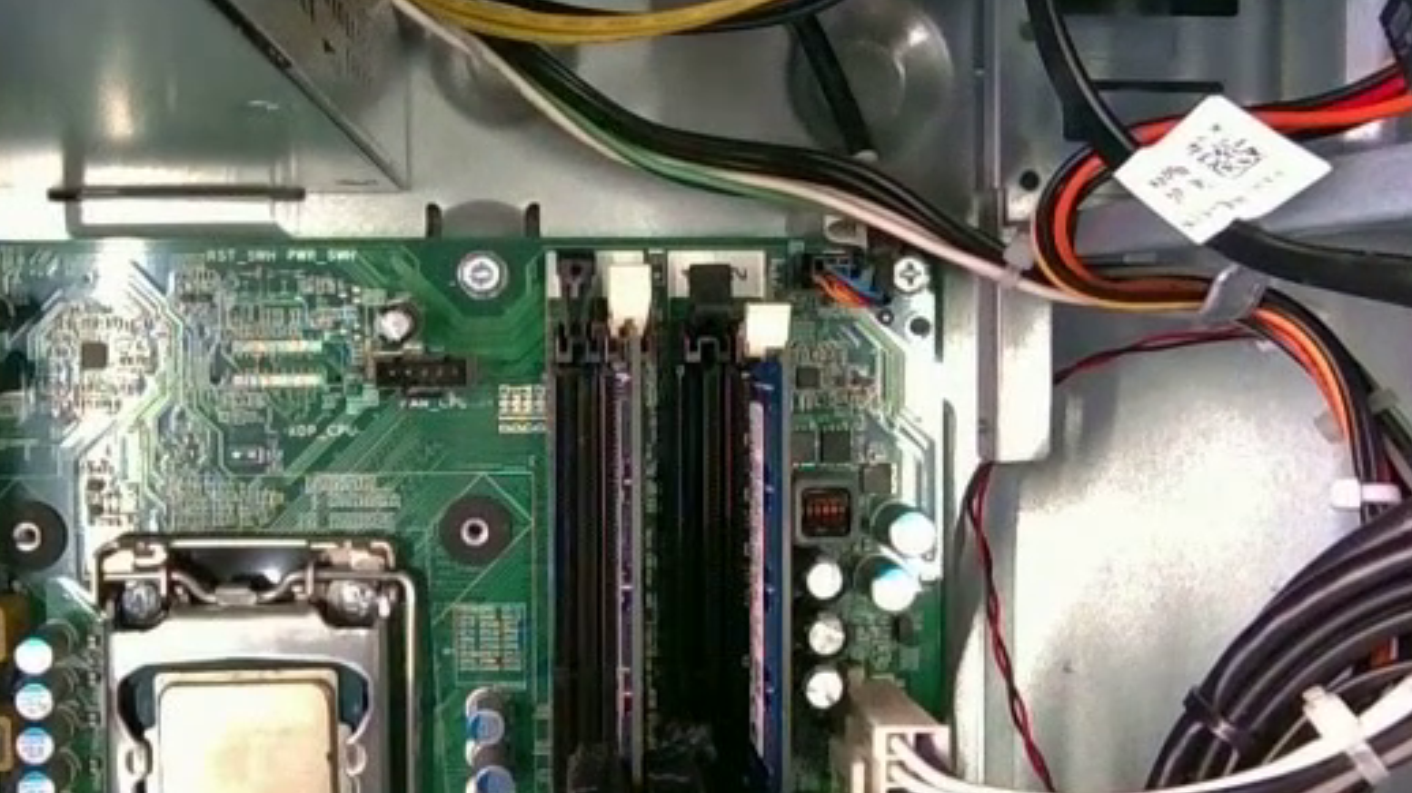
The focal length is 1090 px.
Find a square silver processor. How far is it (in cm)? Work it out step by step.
Location: (243, 742)
Endpoints: (153, 771), (338, 766)
Size in pixels = sqrt((338 - 153)^2 + (771 - 766)^2) = 185 px
Physical size ≈ 3.0 cm
Depth = focal length * physical size / size in pixels = 1090 * 3.0 / 185 = 17.7 cm
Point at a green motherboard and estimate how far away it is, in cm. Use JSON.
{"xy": [58, 505], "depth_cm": 18.1}
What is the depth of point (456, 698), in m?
0.184
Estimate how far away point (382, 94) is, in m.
0.160
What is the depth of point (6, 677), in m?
0.179
